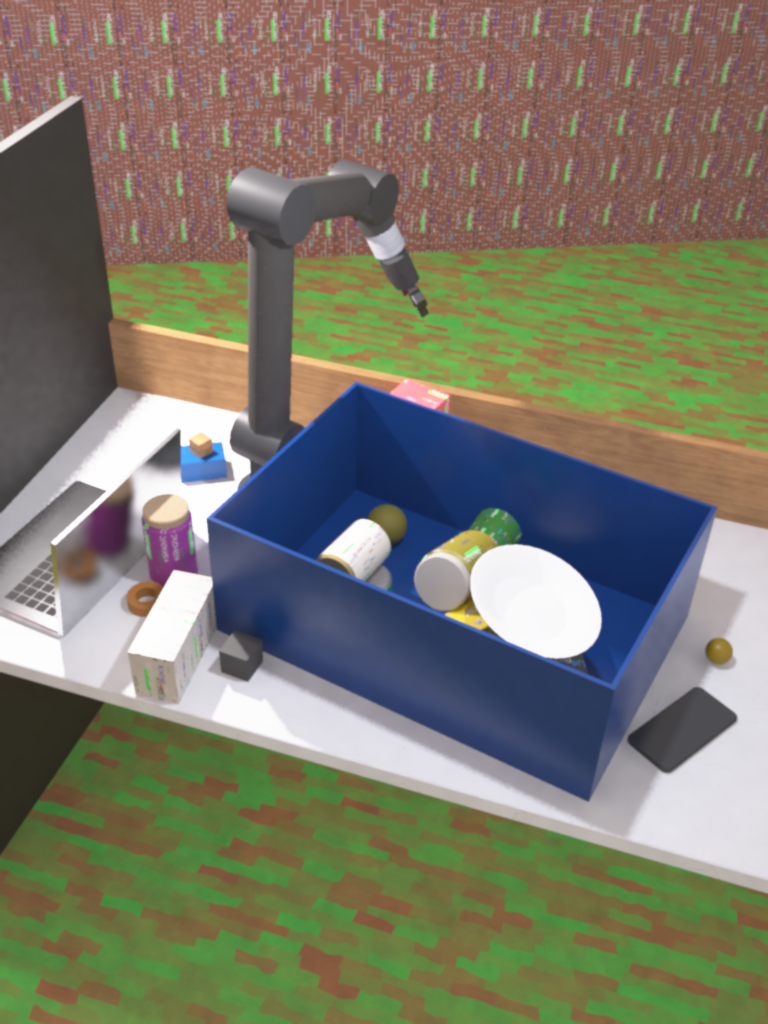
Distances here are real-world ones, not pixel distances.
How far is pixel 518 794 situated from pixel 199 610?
511mm

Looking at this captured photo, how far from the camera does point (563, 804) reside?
1.506 meters

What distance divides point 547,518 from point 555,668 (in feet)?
1.461

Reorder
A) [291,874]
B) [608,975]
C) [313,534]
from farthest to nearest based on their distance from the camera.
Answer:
[291,874]
[608,975]
[313,534]

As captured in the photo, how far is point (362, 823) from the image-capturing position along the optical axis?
7.427 ft

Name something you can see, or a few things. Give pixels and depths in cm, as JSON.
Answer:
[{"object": "block", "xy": [203, 464], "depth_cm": 198.4}, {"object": "jar", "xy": [451, 570], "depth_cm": 155.6}]

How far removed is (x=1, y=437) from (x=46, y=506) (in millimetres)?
135

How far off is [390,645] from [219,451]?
0.619 m

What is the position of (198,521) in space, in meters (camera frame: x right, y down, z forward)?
(-0.309, 0.016, 1.923)

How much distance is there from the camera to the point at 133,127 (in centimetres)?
368.0

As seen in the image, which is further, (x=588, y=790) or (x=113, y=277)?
(x=113, y=277)

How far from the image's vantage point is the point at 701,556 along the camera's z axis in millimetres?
1669

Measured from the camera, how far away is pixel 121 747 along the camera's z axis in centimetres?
239.1

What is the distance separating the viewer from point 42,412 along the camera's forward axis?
1980 millimetres

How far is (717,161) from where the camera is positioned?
4.029 meters

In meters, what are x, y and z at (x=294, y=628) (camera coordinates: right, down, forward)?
(-0.126, 0.164, 1.629)

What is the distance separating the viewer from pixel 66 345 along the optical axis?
2006mm

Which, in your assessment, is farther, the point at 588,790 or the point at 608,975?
the point at 608,975
